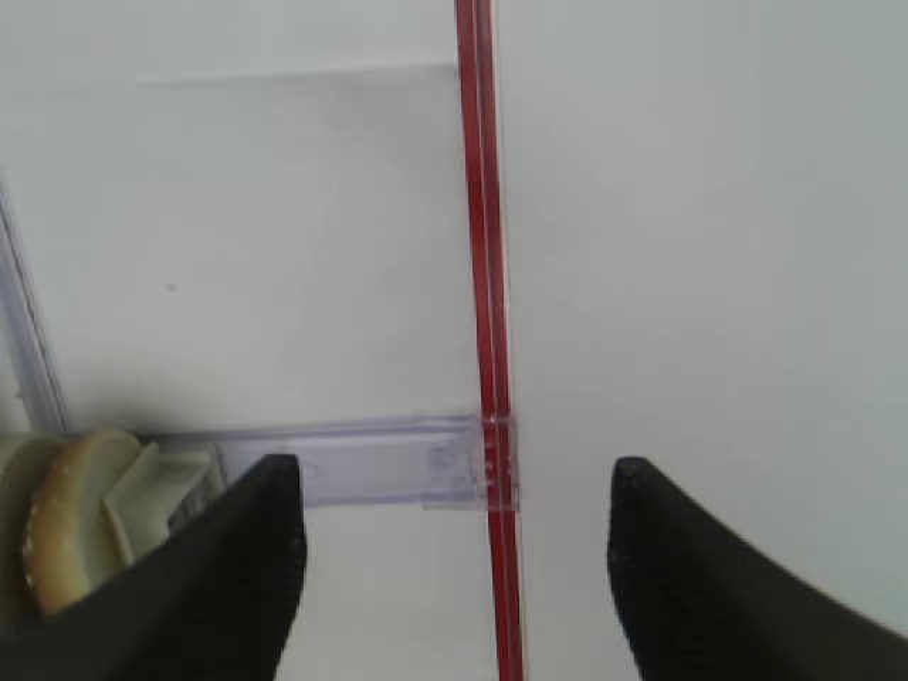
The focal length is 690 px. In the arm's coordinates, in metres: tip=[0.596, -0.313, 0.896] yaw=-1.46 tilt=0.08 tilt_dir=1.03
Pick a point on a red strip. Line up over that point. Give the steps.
Red strip: at (490, 356)
Where the gripper would land: (478, 296)
Offset right in the picture ≈ 0.005 m
Offset up in the picture ≈ -0.023 m
Picture right, in the arm's axes = (cos(yaw), sin(yaw)) = (cos(-1.46), sin(-1.46)) = (0.111, -0.994)
Picture up, in the arm's axes = (-sin(yaw), cos(yaw)) = (0.994, 0.111)
Move = offset right · picture right + offset up · picture up = 0.005 · (0.111, -0.994) + (-0.023) · (0.994, 0.111) = (-0.022, -0.008) m
Goal = tip + move = (0.596, -0.313) + (-0.022, -0.008) = (0.574, -0.321) m
Length of the move = √((-0.022)² + (-0.008)²) = 0.023 m
Lined up before the move (within 0.02 m)? 0.023 ≥ 0.02, so no
